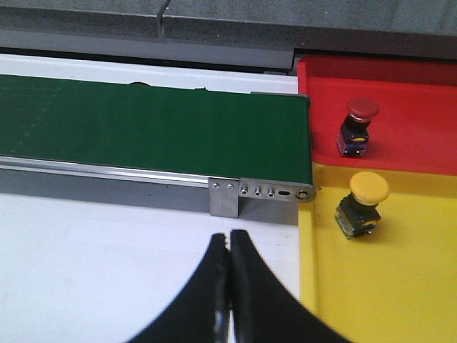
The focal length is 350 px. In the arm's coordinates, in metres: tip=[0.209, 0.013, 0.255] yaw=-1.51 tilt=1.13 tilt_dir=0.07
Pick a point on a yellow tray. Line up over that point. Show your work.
Yellow tray: at (385, 301)
Where the gripper would land: below the image
Offset right in the image ~ 0.144 m
Offset up in the image ~ 0.088 m
Image right, in the arm's axes = (cos(yaw), sin(yaw)) = (cos(-1.51), sin(-1.51)) = (0.061, -0.998)
Image up, in the arm's axes = (-sin(yaw), cos(yaw)) = (0.998, 0.061)
Move = offset right * image right + offset up * image up = 0.144 * (0.061, -0.998) + 0.088 * (0.998, 0.061) = (0.097, -0.138) m
Target = tip + move = (0.209, 0.013) + (0.097, -0.138) = (0.306, -0.125) m
Distance to move = sqrt(0.097**2 + (-0.138)**2) = 0.169 m
Lined up already (within 0.02 m)? 0.169 >= 0.02, so no
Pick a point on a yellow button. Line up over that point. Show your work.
Yellow button: at (364, 201)
Where the gripper would land: below the image
Offset right in the image ~ 0.126 m
Offset up in the image ~ 0.157 m
Image right, in the arm's axes = (cos(yaw), sin(yaw)) = (cos(-1.51), sin(-1.51)) = (0.061, -0.998)
Image up, in the arm's axes = (-sin(yaw), cos(yaw)) = (0.998, 0.061)
Move = offset right * image right + offset up * image up = 0.126 * (0.061, -0.998) + 0.157 * (0.998, 0.061) = (0.164, -0.116) m
Target = tip + move = (0.209, 0.013) + (0.164, -0.116) = (0.373, -0.103) m
Distance to move = sqrt(0.164**2 + (-0.116)**2) = 0.201 m
Lined up already (within 0.02 m)? 0.201 >= 0.02, so no
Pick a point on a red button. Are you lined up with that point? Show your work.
Red button: at (358, 126)
Where the gripper would land: below the image
Offset right in the image ~ 0.157 m
Offset up in the image ~ 0.284 m
Image right, in the arm's axes = (cos(yaw), sin(yaw)) = (cos(-1.51), sin(-1.51)) = (0.061, -0.998)
Image up, in the arm's axes = (-sin(yaw), cos(yaw)) = (0.998, 0.061)
Move = offset right * image right + offset up * image up = 0.157 * (0.061, -0.998) + 0.284 * (0.998, 0.061) = (0.293, -0.139) m
Target = tip + move = (0.209, 0.013) + (0.293, -0.139) = (0.502, -0.126) m
Distance to move = sqrt(0.293**2 + (-0.139)**2) = 0.324 m
Lined up (within 0.02 m)? 0.324 >= 0.02, so no
